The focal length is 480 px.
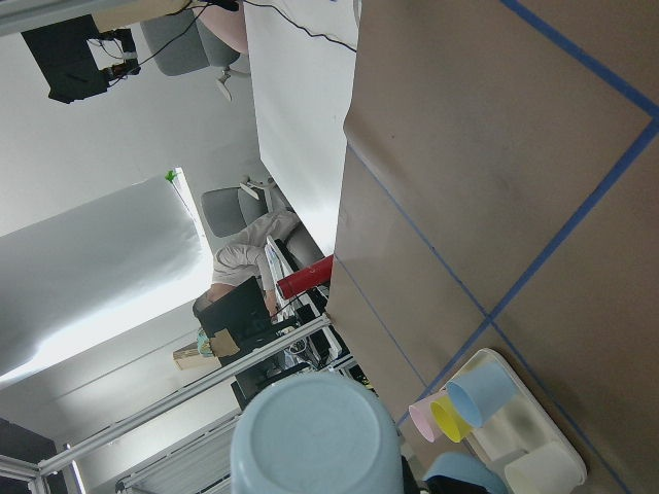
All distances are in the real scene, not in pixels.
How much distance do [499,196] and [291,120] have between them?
91.5 cm

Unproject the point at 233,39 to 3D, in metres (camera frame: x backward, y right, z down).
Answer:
(-1.452, -0.298, -0.628)

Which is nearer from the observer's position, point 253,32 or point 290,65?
point 290,65

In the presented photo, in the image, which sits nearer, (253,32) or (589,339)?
(589,339)

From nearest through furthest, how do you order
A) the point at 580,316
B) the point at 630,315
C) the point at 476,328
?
the point at 630,315
the point at 580,316
the point at 476,328

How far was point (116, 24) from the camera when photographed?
3.609 feet

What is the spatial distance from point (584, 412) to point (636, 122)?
1.265ft

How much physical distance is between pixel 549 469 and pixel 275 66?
1.13 m

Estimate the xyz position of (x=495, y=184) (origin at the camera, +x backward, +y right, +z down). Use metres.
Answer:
(-0.566, 0.196, -0.072)

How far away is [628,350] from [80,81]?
124.8cm

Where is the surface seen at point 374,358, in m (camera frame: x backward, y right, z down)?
(-1.306, 0.119, 0.311)

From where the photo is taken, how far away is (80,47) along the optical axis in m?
1.10

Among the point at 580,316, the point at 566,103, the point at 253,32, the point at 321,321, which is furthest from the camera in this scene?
the point at 321,321

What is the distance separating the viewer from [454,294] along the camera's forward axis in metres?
0.77

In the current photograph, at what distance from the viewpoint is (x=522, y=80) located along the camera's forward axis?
0.47 metres

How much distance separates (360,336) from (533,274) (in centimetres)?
79.7

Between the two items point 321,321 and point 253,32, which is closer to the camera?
point 253,32

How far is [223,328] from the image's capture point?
229.7cm

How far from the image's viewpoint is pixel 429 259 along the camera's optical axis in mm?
790

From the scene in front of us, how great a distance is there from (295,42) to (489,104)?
0.75 metres

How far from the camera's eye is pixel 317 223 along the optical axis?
5.180 feet

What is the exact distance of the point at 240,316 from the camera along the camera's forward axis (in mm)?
2317

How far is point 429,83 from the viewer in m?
0.59
